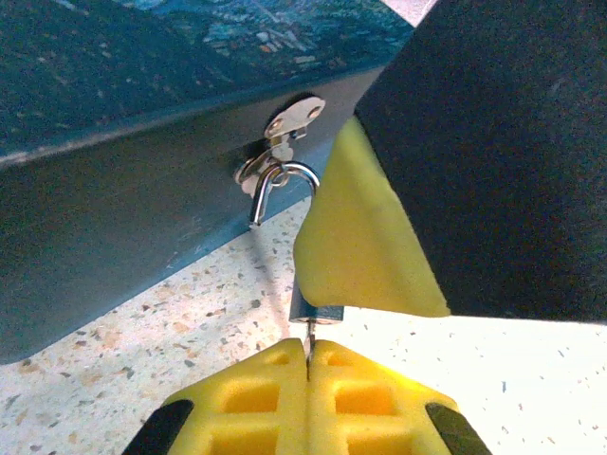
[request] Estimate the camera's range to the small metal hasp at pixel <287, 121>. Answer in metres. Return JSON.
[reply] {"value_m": 0.099}
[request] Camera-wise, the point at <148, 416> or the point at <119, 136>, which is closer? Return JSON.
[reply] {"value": "point at <119, 136>"}
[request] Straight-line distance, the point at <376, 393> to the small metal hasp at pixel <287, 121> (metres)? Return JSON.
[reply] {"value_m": 0.069}
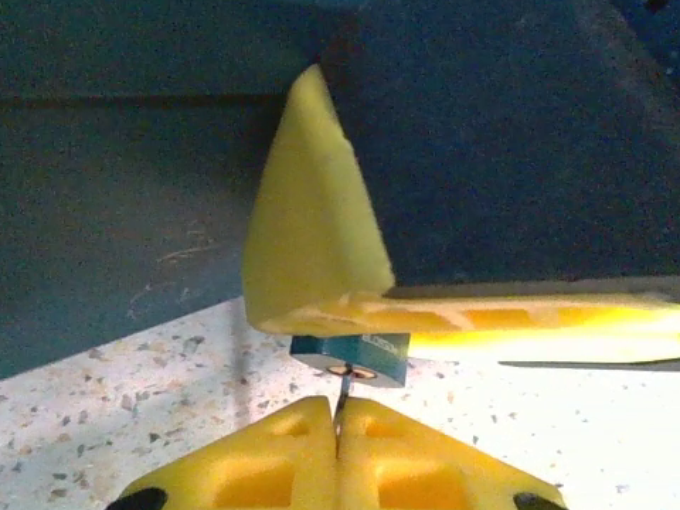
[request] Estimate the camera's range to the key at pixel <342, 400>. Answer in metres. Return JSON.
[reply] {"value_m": 0.094}
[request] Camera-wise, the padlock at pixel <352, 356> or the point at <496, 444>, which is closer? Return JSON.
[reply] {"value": "padlock at pixel <352, 356>"}
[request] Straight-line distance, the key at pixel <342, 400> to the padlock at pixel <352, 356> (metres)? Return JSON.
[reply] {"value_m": 0.010}
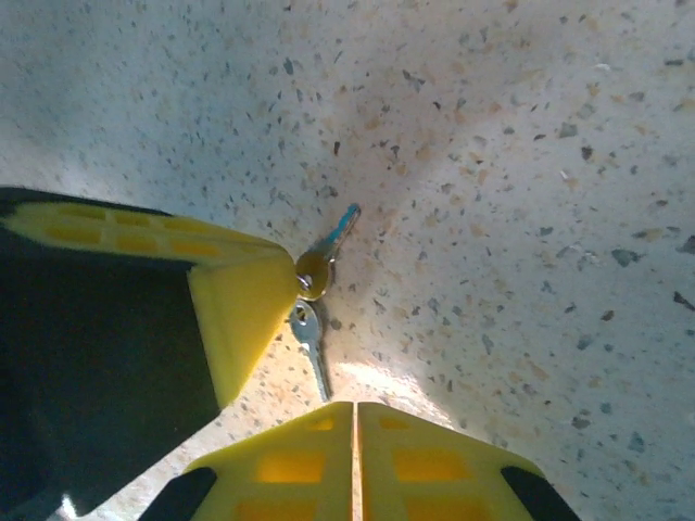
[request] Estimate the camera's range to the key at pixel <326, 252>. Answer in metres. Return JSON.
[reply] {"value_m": 0.119}
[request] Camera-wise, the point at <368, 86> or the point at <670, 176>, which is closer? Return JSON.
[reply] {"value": "point at <670, 176>"}
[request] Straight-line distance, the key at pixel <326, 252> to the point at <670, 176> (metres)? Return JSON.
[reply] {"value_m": 0.078}
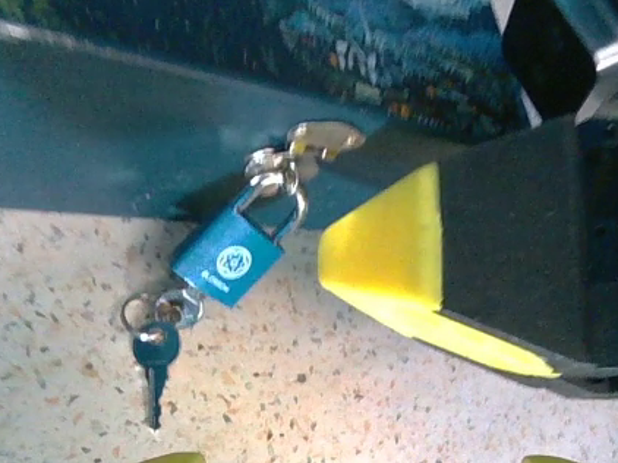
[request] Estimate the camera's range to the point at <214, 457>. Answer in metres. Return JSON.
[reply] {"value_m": 0.165}
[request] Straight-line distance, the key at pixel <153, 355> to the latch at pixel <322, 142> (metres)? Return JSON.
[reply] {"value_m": 0.075}
